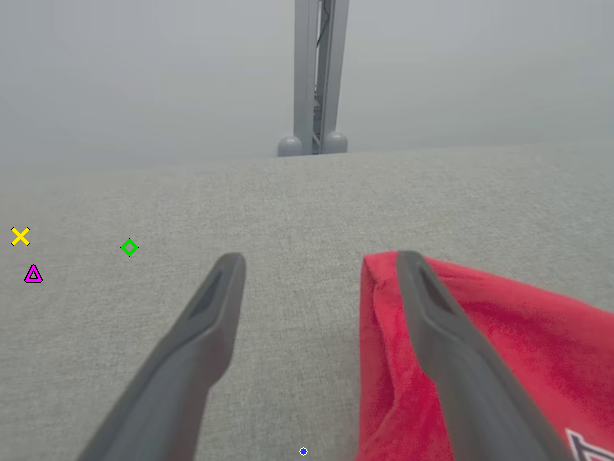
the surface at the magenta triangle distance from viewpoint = 218 millimetres
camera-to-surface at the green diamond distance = 234 millimetres
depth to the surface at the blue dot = 146 millimetres
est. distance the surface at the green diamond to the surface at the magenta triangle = 51 millimetres
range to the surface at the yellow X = 244 millimetres
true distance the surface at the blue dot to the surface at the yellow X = 218 millimetres
